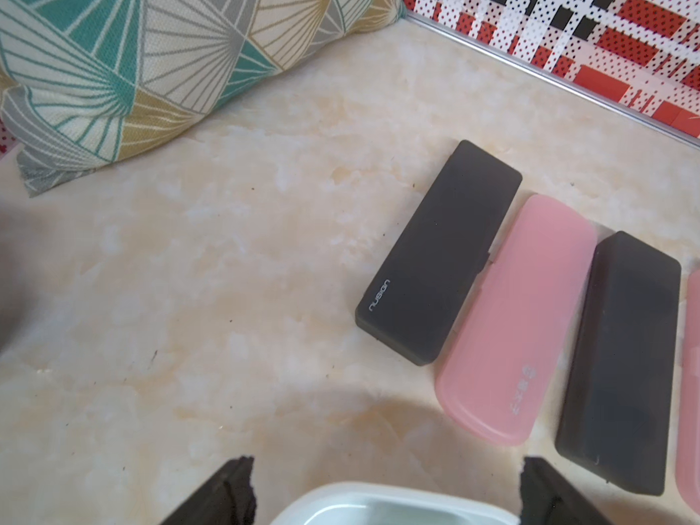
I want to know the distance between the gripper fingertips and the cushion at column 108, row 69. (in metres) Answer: 0.272 metres
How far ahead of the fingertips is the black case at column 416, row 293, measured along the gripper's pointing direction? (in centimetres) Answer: 16.3 centimetres
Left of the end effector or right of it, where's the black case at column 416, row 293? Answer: right
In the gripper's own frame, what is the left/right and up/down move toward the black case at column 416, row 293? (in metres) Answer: 0.025 metres to the right, then 0.031 metres down
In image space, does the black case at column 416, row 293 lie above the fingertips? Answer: yes
